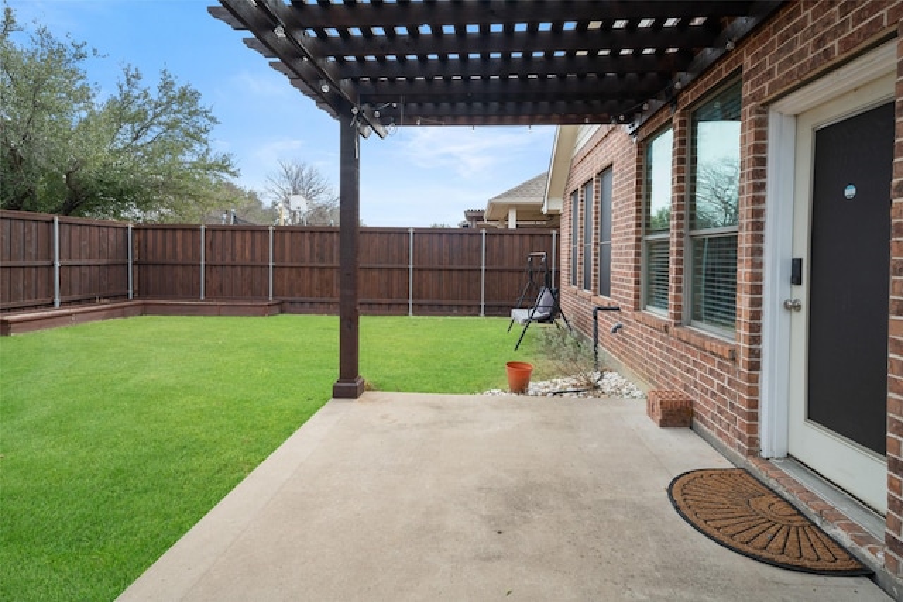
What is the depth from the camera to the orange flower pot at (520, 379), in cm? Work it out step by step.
Opposite edges: (519, 360), (519, 394)
Actual span across the view ≈ 30.3 cm
Span in the image = 394 - 360 = 34 px
Focal length ≈ 540 px
Depth = focal length * actual span / span in the image = 540 * 30.3 / 34 = 481.2 cm
